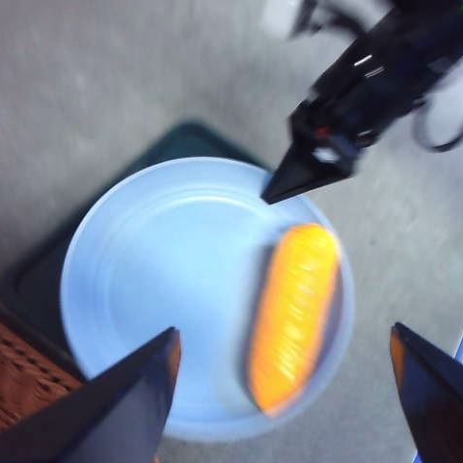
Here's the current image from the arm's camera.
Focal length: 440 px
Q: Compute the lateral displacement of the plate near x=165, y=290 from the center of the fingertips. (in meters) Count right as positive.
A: -0.098
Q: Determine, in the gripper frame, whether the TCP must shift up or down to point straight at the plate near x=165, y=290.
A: down
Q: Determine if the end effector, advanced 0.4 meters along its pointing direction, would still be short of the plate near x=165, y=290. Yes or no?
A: No.
